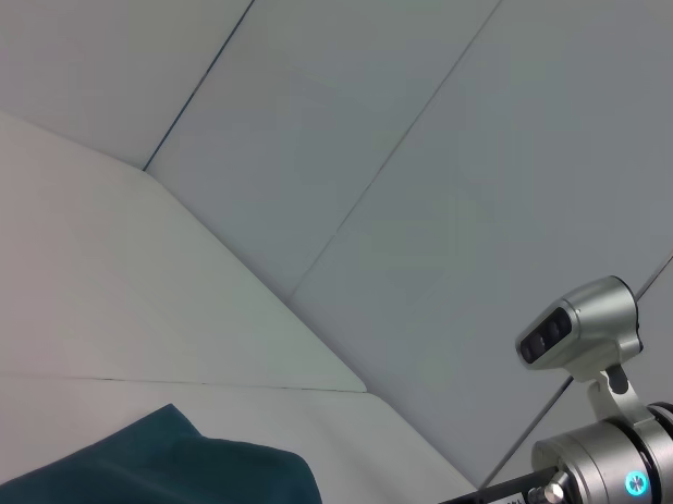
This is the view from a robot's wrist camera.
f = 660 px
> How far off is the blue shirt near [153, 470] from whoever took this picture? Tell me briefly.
The depth is 42.5 cm.
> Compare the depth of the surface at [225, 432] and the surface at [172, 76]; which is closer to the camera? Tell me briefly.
Pretty sure it's the surface at [225, 432].
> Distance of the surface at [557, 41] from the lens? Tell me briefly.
Maybe 84.9 cm.
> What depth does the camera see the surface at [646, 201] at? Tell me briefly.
About 77.3 cm from the camera.
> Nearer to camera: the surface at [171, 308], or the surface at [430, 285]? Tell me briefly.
That would be the surface at [171, 308].
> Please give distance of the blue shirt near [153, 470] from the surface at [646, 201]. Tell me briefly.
About 61.9 cm apart.
